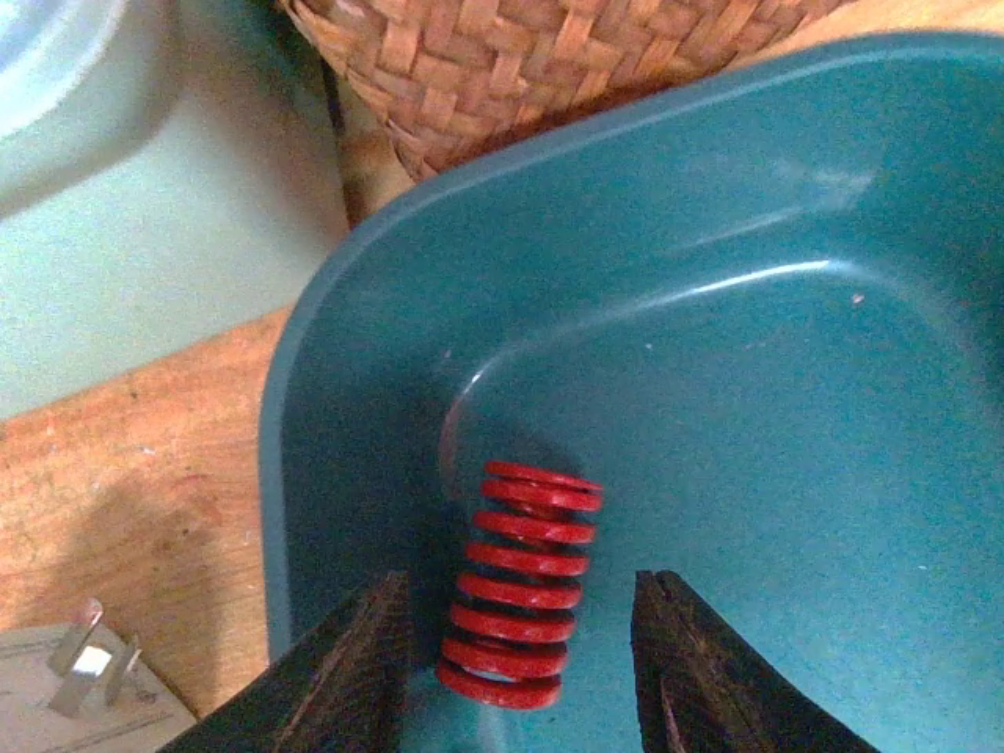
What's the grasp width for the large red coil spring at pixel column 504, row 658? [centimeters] roughly 2.7 cm
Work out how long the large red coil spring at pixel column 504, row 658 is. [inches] close to 2.0 in
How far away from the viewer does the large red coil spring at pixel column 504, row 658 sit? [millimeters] It's about 130 mm away.
